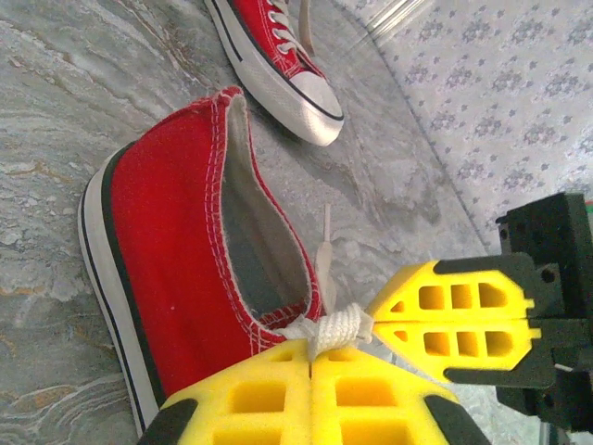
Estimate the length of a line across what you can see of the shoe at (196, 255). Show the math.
True size ≈ 7.6 cm
Opposite edges: (97, 295), (286, 219)
Size in pixels = √((286 - 97)² + (295 - 219)²) = 204 px
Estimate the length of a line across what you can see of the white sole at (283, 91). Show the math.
True size ≈ 13.3 cm
Opposite edges: (214, 22), (332, 140)
Size in pixels = √((332 - 214)² + (140 - 22)²) = 167 px
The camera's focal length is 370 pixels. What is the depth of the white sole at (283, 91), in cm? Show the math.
Depth = focal length × true size / size in pixels = 370 × 13.3 / 167 = 29.5 cm
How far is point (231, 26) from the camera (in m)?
0.28
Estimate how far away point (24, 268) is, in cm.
12.6
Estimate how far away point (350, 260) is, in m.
0.29
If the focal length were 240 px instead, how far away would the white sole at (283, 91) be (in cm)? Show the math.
Depth = focal length × true size / size in pixels = 240 × 13.3 / 167 = 19.1 cm
